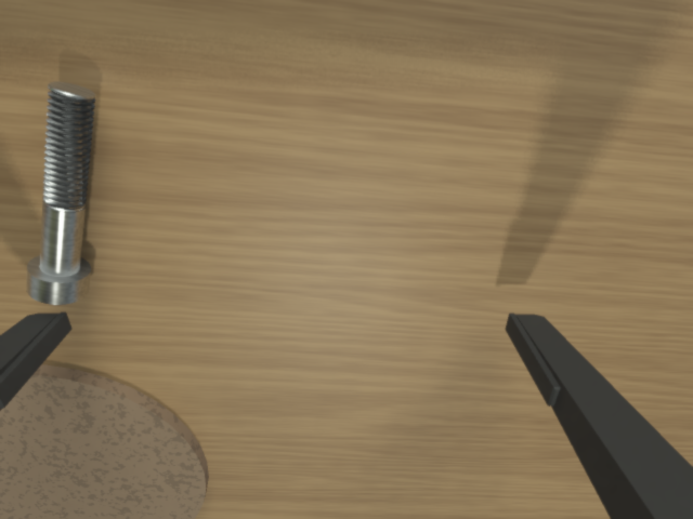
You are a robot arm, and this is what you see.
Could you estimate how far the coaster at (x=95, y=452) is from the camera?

13.4 centimetres

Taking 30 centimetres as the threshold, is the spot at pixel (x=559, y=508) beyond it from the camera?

No

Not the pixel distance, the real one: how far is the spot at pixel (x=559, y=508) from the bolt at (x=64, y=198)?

19.4 centimetres

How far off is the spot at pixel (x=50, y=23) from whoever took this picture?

8.2 centimetres

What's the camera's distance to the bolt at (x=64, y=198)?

8.9 centimetres

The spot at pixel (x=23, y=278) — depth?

10.8 centimetres

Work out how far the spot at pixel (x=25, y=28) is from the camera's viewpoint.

8.2 centimetres

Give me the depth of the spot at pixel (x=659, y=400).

14.0 centimetres

